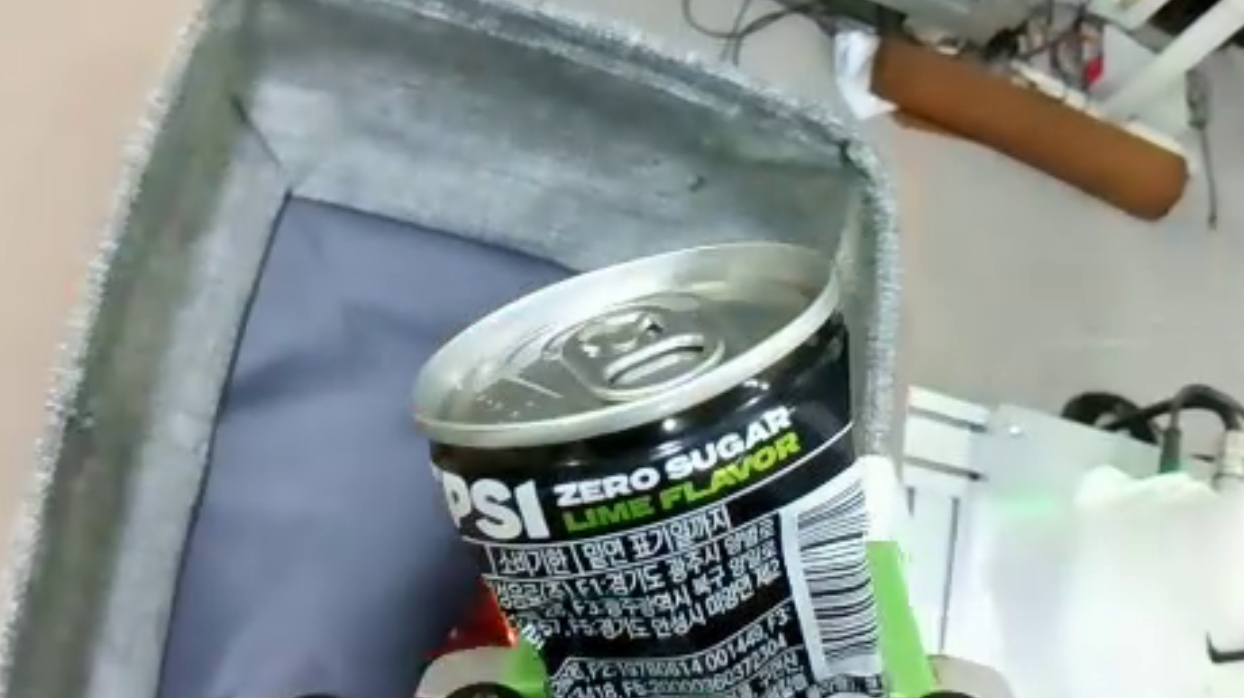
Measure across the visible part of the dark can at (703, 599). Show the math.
True size ≈ 4.1 cm
Opposite edges: (517, 631), (869, 571)
Apparent size = √((869 - 517)² + (631 - 571)²) = 357 px
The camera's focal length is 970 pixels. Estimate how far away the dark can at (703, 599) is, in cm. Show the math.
Distance = focal length · true size / apparent size = 970 · 4.1 / 357 = 11.1 cm
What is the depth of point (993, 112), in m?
1.242
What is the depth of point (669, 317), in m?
0.110
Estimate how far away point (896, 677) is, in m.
0.114
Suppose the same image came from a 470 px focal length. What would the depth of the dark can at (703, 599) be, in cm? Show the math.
Distance = focal length · true size / apparent size = 470 · 4.1 / 357 = 5.4 cm
